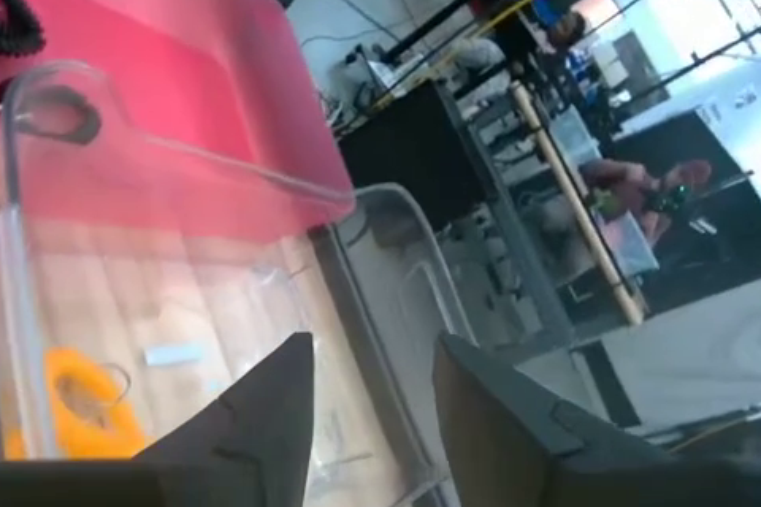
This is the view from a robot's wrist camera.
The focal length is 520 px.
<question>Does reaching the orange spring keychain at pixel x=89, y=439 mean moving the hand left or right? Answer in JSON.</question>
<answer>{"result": "left"}</answer>
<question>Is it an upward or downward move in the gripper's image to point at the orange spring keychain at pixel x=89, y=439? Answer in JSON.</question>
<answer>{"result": "down"}</answer>
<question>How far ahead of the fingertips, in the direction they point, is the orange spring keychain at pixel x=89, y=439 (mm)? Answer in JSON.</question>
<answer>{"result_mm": 57}</answer>
